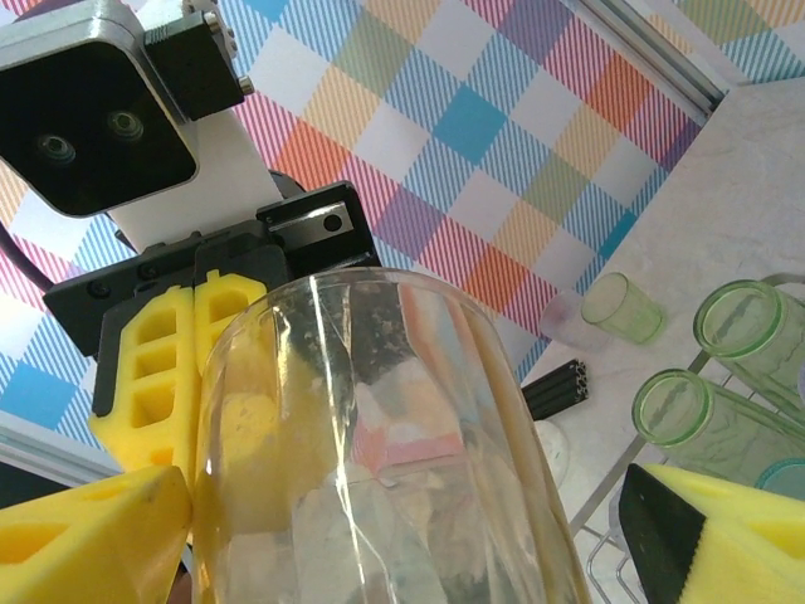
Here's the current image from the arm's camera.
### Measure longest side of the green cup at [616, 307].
about 9.8 centimetres

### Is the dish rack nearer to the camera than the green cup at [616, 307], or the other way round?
the dish rack

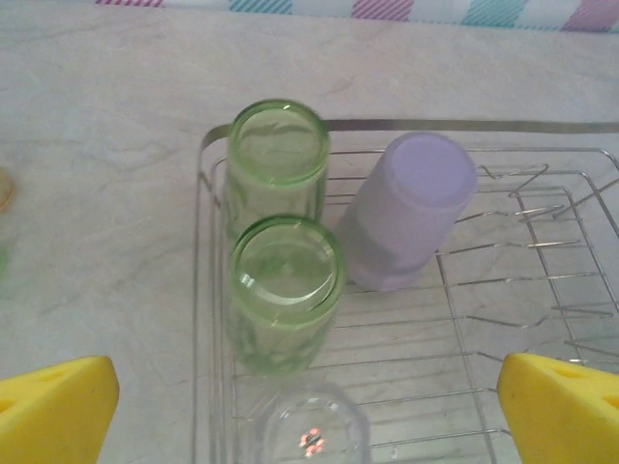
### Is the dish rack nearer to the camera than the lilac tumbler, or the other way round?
the lilac tumbler

